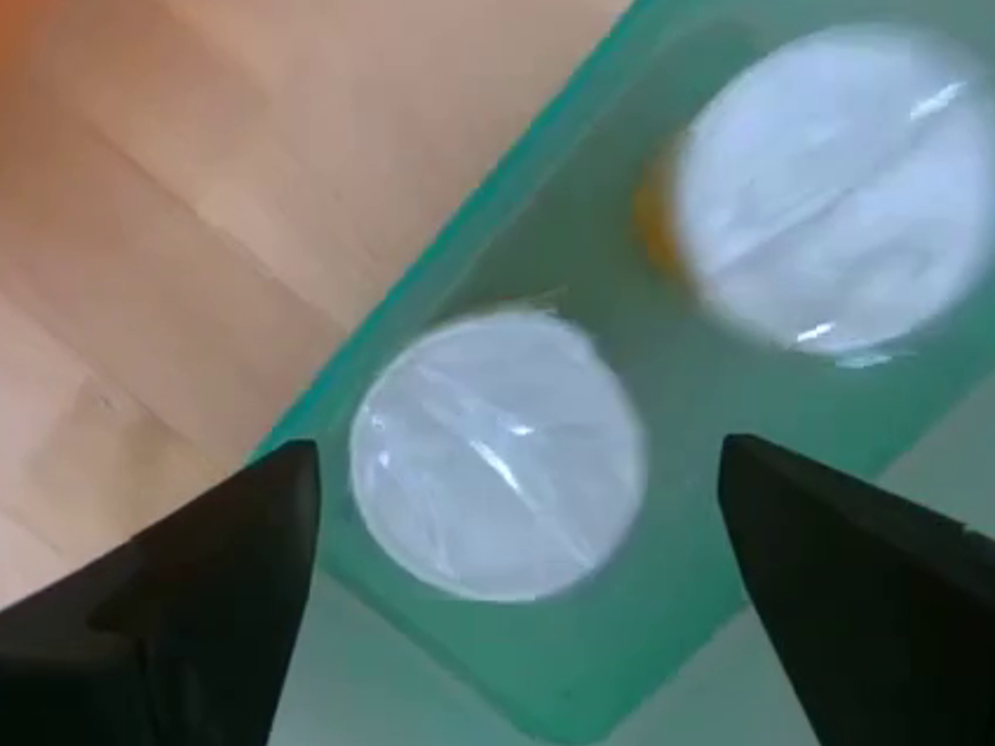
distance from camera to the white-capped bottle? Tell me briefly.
About 0.123 m from the camera.
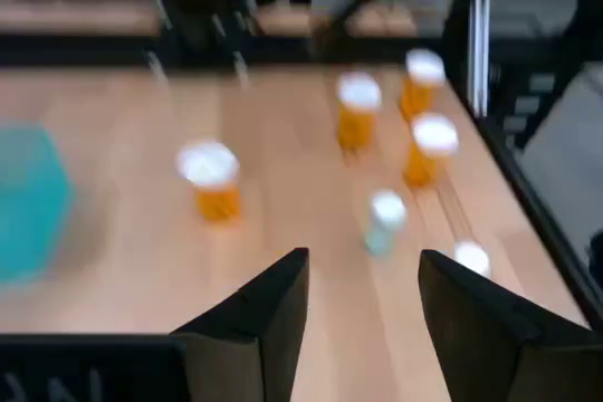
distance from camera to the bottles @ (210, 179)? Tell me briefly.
About 0.295 m from the camera.
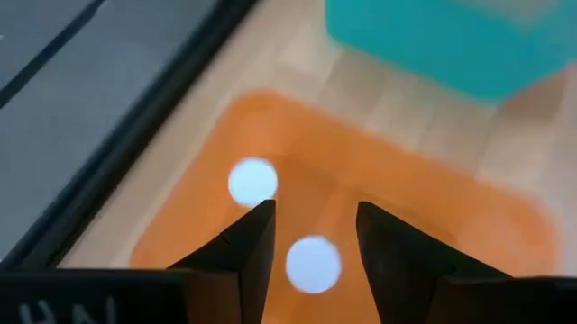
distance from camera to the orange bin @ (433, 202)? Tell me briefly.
About 0.214 m from the camera.
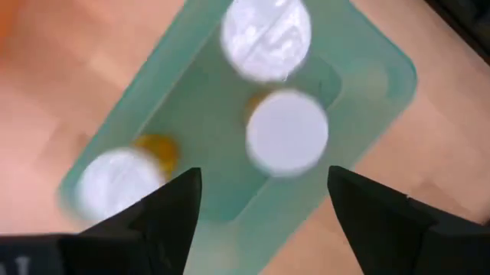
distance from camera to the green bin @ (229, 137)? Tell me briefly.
About 0.206 m from the camera.
